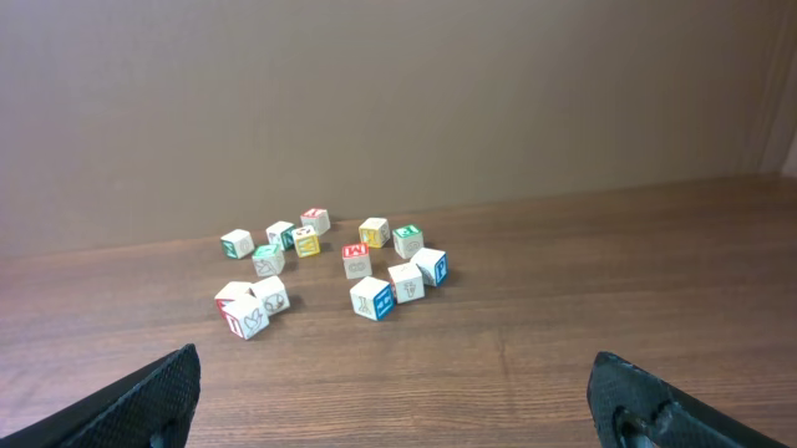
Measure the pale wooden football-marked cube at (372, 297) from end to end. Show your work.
Physical span: about 4.7 cm
Opposite edges: (350, 290), (394, 305)
Span in pixels = sqrt((394 - 350)^2 + (305 - 290)^2) = 46 px
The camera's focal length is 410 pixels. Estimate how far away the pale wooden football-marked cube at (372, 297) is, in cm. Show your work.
Depth = focal length * physical span / span in pixels = 410 * 4.7 / 46 = 41.9 cm
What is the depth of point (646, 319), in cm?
35.8
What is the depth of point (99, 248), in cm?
68.2
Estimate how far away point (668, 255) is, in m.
0.439
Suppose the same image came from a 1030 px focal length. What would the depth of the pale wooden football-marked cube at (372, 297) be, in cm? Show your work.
Depth = focal length * physical span / span in pixels = 1030 * 4.7 / 46 = 105.2 cm
